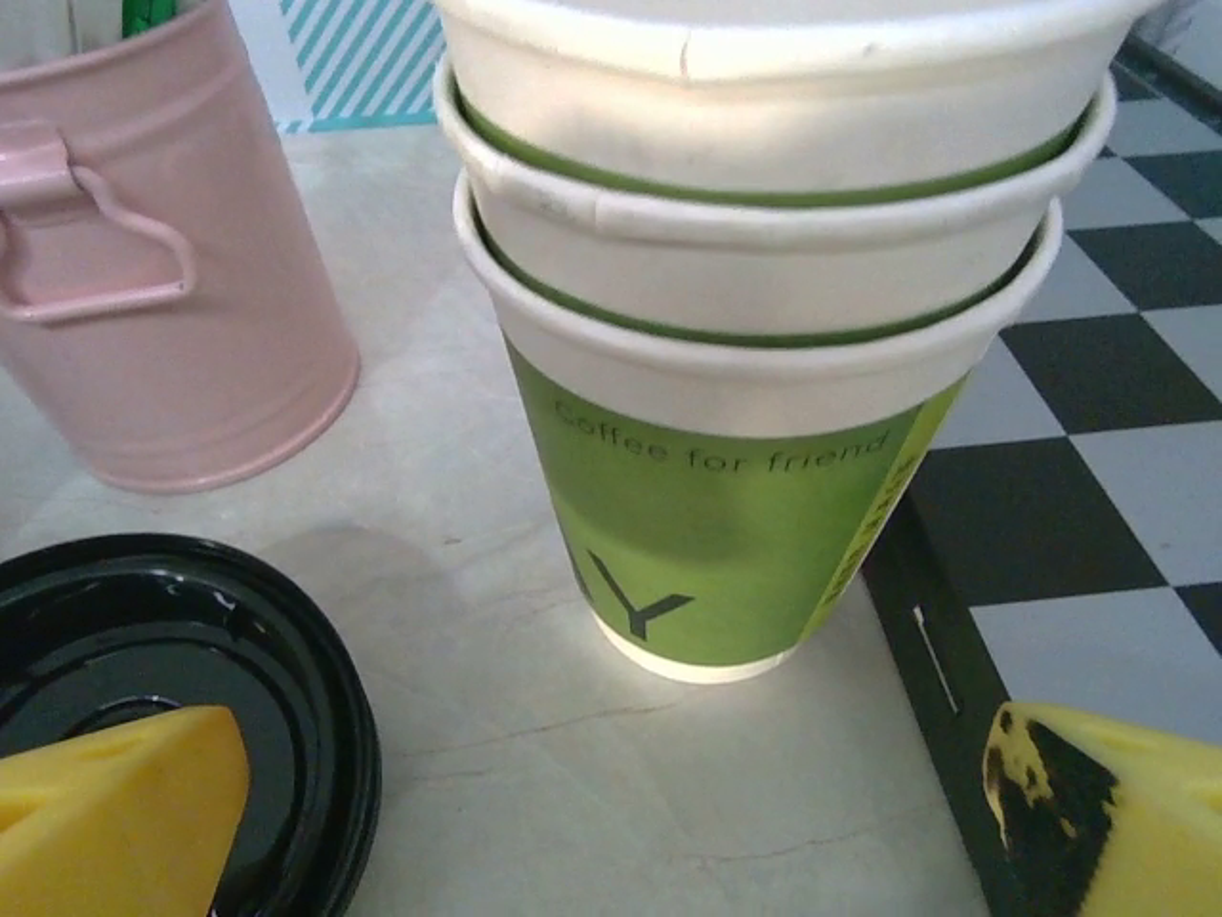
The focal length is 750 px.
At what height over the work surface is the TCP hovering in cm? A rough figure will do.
7 centimetres
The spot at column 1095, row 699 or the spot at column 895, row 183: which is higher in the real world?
the spot at column 895, row 183
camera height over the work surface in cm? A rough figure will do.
17 centimetres
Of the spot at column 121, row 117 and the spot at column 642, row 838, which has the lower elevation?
the spot at column 642, row 838
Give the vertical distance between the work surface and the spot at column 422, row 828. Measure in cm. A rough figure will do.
0 centimetres
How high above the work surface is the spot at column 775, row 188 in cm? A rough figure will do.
13 centimetres
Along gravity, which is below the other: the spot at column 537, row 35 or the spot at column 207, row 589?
the spot at column 207, row 589
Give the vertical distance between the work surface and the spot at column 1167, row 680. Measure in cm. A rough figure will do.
4 centimetres
